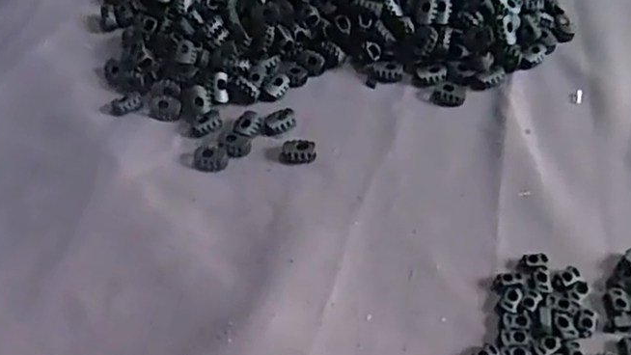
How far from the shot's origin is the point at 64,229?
1.307ft

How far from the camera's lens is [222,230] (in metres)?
0.403

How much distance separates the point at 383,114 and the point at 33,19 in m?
0.297

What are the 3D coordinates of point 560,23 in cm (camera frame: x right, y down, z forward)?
(18.8, -11.8, 50.8)

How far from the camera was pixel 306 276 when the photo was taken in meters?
0.375

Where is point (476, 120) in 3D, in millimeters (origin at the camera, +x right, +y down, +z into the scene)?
(110, -39, 453)

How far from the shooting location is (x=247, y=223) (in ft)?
1.332

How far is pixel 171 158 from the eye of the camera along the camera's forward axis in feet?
1.447

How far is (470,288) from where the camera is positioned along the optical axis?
1.235 feet

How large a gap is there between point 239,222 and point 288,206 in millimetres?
31

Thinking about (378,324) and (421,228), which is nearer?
(378,324)

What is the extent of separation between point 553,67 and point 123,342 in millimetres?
350

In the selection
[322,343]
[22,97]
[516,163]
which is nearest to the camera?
[322,343]

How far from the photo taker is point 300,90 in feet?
1.575

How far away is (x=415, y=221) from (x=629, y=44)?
0.239 m

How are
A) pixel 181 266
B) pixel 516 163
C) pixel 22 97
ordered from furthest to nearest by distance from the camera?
pixel 22 97
pixel 516 163
pixel 181 266

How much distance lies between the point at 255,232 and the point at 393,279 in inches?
3.41

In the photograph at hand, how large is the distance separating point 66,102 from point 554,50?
362 millimetres

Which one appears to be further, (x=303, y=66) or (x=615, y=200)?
(x=303, y=66)

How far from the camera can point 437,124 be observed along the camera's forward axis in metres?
0.454

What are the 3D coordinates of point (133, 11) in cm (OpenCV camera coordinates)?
(-15.0, -13.7, 53.9)

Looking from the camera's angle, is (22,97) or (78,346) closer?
(78,346)

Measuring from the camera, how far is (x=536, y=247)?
39.1 cm
